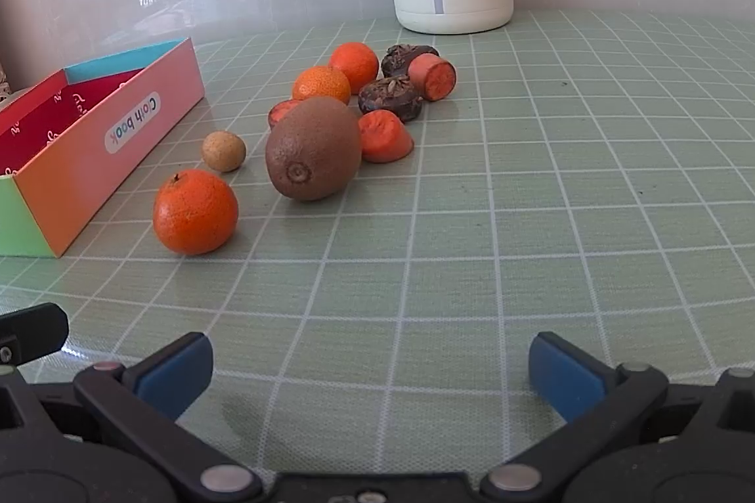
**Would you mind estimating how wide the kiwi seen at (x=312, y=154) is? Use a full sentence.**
From the image, the width of the kiwi seen at (x=312, y=154) is estimated at 5 cm.

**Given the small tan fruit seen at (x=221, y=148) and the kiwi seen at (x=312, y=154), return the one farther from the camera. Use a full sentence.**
When the small tan fruit seen at (x=221, y=148) and the kiwi seen at (x=312, y=154) are compared by camera distance, the farther is the small tan fruit.

